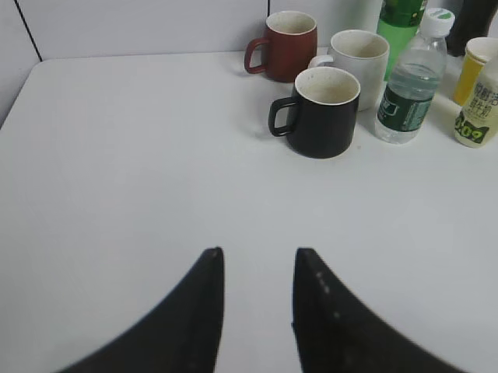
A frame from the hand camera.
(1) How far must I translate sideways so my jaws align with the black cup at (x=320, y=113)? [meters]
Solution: 0.080 m to the right or so.
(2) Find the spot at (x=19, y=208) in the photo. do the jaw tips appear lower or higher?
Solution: In the photo, the jaw tips appear lower than the spot at (x=19, y=208).
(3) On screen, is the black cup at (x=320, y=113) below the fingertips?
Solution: No.
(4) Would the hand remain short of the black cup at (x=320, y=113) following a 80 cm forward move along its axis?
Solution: No
